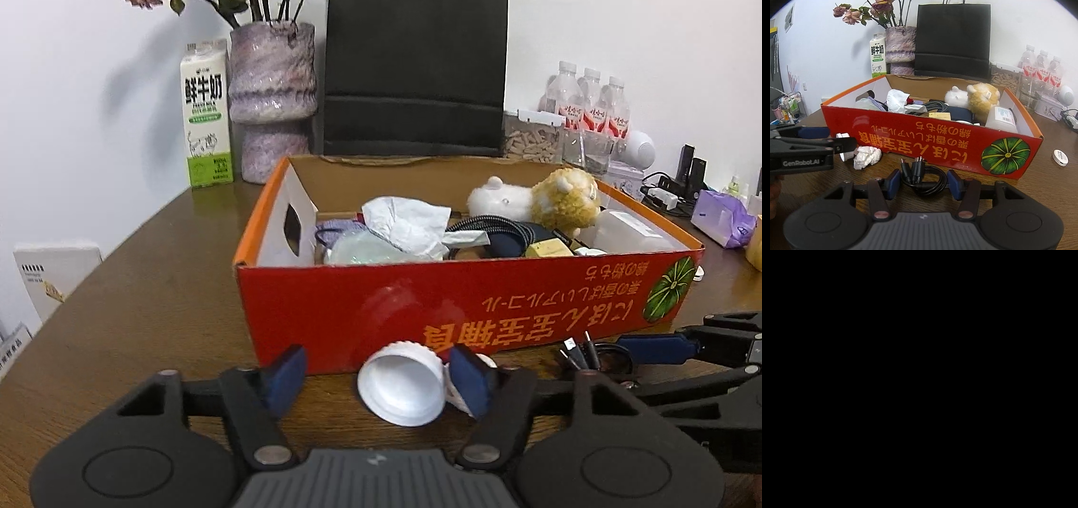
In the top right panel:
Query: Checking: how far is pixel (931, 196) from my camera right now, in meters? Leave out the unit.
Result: 0.143
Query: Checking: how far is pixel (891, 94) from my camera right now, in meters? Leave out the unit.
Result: 0.273
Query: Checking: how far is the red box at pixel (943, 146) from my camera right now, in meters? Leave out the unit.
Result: 0.165
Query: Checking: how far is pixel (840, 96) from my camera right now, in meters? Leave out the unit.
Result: 0.236
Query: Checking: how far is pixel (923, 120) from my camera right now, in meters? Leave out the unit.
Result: 0.152
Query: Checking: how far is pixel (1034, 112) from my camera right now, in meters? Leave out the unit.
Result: 0.367
